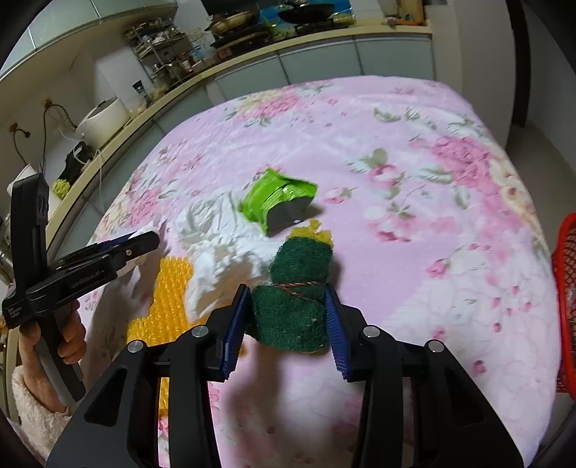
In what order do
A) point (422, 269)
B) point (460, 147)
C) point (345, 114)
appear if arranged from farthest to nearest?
point (345, 114) > point (460, 147) > point (422, 269)

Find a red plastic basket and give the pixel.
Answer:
(567,287)

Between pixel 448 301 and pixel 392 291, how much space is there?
0.04 m

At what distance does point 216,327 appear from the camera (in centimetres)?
8.0

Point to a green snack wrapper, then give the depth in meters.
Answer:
(277,200), 0.154 meters

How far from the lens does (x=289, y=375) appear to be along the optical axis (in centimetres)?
10.5

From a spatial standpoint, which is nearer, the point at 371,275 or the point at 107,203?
the point at 371,275

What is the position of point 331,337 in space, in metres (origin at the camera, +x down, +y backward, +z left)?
(0.045, -0.090, -0.020)

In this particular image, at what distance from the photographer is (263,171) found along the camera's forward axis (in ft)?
0.74

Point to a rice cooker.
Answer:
(100, 122)

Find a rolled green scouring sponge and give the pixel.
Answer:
[293,305]

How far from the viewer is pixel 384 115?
0.22m

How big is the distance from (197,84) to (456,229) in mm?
1234

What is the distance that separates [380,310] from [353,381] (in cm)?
5.6

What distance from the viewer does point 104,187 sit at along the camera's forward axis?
1.644 feet

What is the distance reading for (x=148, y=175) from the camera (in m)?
0.36

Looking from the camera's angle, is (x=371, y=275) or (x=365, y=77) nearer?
(x=371, y=275)

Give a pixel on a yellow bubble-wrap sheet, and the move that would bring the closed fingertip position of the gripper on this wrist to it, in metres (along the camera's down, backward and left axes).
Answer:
(165, 305), offset (0.012, -0.003, 0.085)

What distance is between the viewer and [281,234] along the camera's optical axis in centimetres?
16.6

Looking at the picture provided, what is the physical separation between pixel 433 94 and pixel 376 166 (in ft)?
0.73

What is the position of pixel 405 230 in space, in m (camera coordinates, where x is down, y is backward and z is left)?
(-0.004, -0.132, -0.079)

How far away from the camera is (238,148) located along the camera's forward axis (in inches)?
10.96
